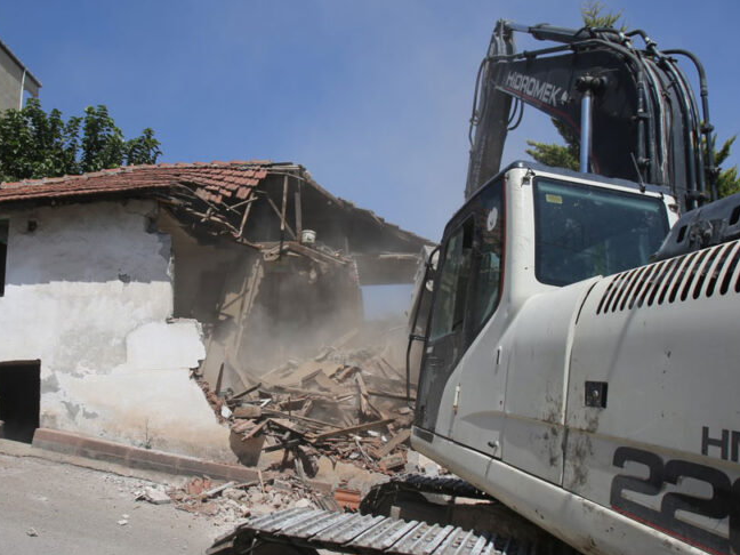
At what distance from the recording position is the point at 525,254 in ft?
10.5

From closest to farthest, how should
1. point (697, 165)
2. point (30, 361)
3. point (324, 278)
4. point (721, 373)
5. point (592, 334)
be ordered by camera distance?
point (721, 373) → point (592, 334) → point (697, 165) → point (30, 361) → point (324, 278)

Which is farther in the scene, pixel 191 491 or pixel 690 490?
pixel 191 491

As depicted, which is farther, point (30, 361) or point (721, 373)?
point (30, 361)

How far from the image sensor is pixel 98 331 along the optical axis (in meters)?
10.1

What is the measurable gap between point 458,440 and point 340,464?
6174mm

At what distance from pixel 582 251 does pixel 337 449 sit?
7.06m

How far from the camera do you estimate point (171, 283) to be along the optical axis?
1004 cm

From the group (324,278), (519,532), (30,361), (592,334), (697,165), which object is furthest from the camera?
(324,278)

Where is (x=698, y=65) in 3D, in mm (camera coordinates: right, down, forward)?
(2508, -1625, 5021)

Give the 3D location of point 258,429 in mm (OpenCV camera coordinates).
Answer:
(-1655, 2253, 9352)

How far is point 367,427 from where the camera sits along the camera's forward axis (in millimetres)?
9968

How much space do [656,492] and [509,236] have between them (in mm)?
1582

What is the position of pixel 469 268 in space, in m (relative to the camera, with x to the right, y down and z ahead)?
(0.59, -0.05, 3.81)

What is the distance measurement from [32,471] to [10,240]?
175 inches

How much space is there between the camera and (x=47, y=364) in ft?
33.5

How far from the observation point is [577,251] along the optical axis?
326 cm

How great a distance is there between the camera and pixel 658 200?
3646mm

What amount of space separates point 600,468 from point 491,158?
17.4 feet

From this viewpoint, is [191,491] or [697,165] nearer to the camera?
[697,165]

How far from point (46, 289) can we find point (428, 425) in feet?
28.3

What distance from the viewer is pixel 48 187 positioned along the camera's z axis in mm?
11337

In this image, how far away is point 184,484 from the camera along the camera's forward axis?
8.39 meters
